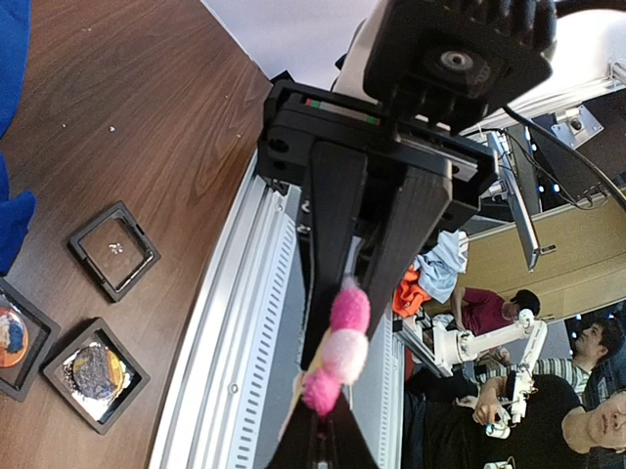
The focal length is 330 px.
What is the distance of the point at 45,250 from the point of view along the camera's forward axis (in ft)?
0.673

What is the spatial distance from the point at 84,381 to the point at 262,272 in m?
0.269

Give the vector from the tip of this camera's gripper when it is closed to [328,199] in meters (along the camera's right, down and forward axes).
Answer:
(0.002, -0.066, 0.017)

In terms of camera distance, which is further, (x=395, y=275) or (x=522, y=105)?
(x=522, y=105)

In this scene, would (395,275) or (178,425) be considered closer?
(395,275)

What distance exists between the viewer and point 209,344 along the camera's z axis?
0.327 m

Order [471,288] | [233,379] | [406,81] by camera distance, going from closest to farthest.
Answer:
[406,81], [233,379], [471,288]

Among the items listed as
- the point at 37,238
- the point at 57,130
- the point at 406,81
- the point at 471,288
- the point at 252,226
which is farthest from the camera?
the point at 471,288

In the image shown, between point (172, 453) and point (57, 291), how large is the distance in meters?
0.177

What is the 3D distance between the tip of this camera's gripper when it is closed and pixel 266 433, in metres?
0.314

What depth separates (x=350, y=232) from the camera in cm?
11.0

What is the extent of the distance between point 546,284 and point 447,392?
2.019m

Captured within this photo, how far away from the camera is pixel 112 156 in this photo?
0.926ft

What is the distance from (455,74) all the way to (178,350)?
12.50 inches

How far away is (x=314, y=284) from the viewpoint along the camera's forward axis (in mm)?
108

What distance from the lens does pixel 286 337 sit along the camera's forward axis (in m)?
0.433

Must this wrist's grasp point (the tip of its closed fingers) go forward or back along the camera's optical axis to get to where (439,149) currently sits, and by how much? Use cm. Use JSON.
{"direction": "forward", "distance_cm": 3.2}

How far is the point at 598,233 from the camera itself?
2134 millimetres

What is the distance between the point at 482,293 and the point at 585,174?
2102 millimetres

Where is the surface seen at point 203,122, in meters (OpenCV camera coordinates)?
(-0.158, -0.160, 0.414)

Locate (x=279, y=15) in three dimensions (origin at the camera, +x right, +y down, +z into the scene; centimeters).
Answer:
(-7.9, -43.5, 53.7)

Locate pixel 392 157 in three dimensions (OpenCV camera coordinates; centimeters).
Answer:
(2.6, -2.9, 11.4)

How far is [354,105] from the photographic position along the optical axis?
120mm

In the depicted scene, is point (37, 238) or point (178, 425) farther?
point (178, 425)

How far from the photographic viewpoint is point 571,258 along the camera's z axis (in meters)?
2.254

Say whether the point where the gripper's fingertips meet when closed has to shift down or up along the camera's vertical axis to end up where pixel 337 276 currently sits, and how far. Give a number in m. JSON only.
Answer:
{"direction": "up", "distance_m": 0.041}

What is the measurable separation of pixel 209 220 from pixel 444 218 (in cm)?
29.6
